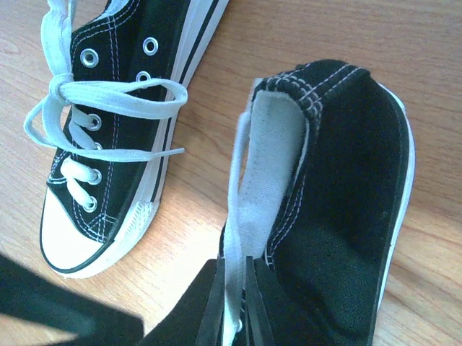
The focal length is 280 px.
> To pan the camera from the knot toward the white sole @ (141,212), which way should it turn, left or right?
right
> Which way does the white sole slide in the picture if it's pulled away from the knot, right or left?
right
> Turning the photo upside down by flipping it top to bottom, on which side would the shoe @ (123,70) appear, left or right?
left
